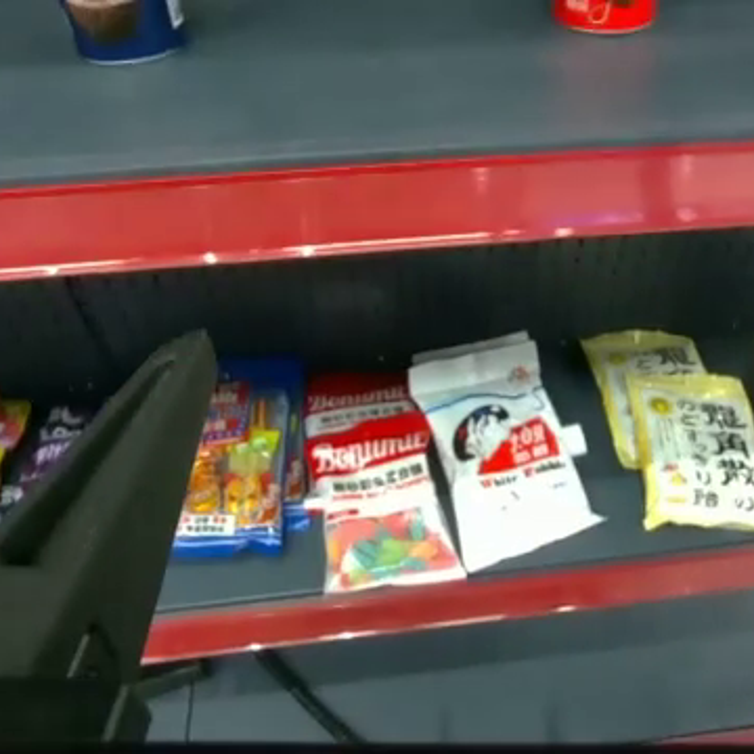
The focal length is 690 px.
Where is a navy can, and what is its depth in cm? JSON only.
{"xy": [132, 40], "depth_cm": 39.5}
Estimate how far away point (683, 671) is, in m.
0.962
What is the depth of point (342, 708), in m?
0.926
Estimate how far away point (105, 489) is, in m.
0.089
